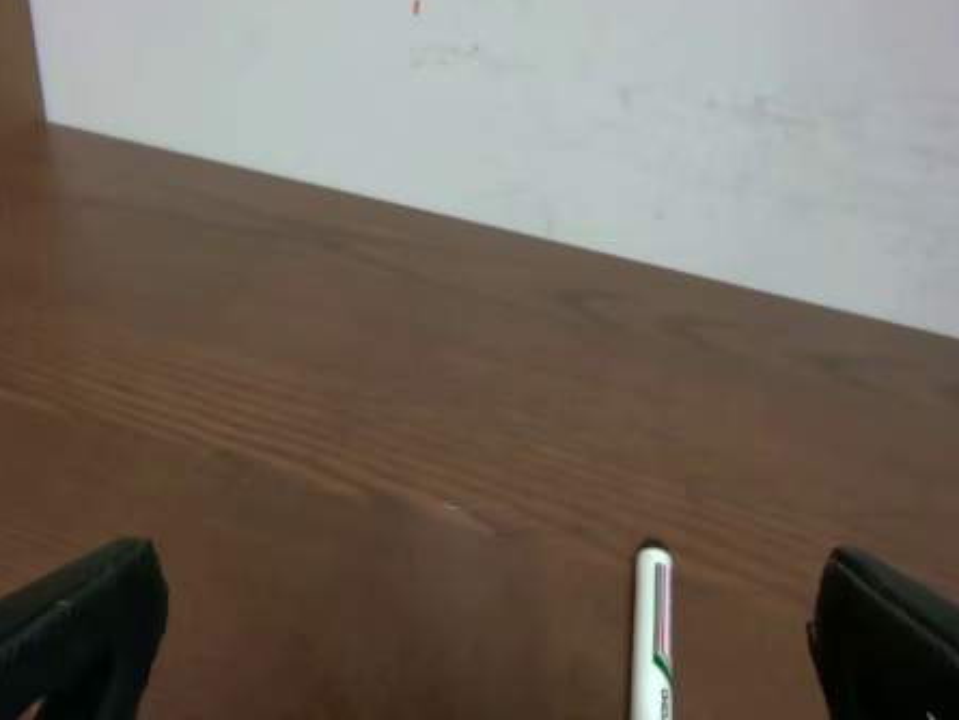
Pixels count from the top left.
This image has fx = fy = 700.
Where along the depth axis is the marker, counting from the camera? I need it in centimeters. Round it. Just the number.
31
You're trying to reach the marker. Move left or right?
right
